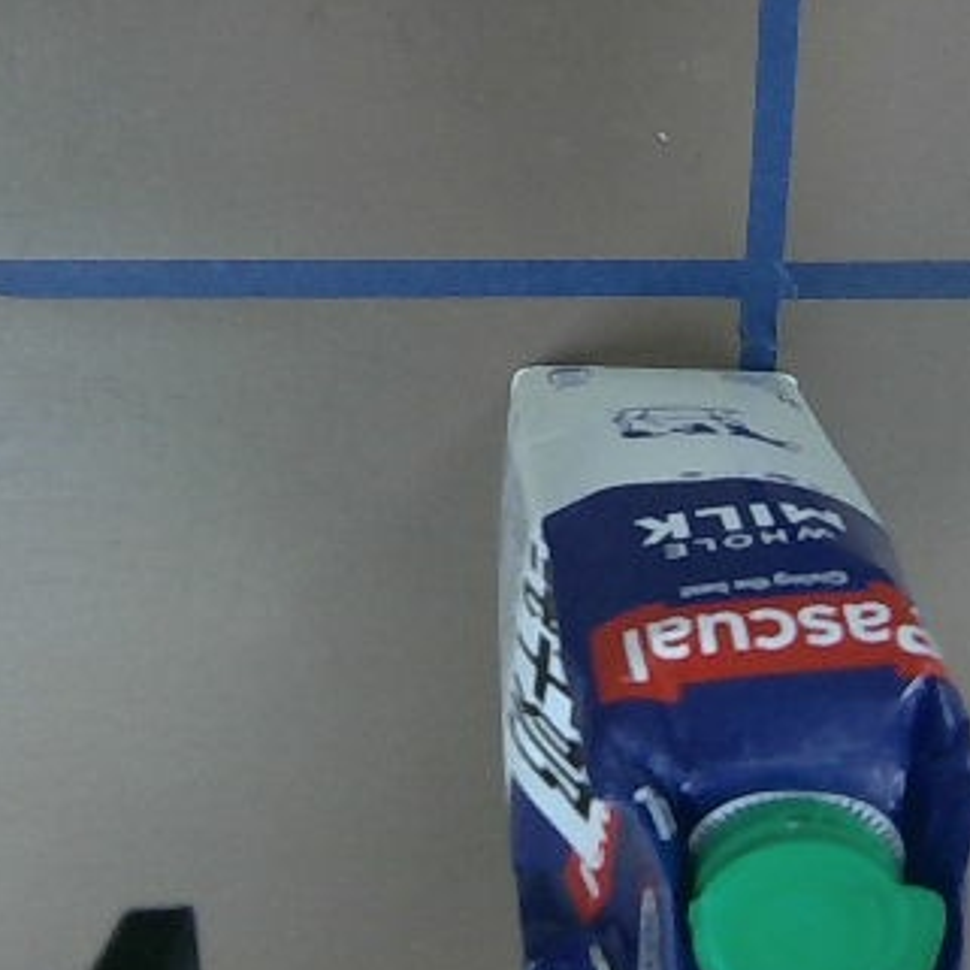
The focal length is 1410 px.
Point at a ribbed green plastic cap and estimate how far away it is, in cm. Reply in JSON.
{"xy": [805, 920], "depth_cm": 19.8}
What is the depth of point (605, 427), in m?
0.31
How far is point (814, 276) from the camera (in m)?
0.37
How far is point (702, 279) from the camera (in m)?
0.37
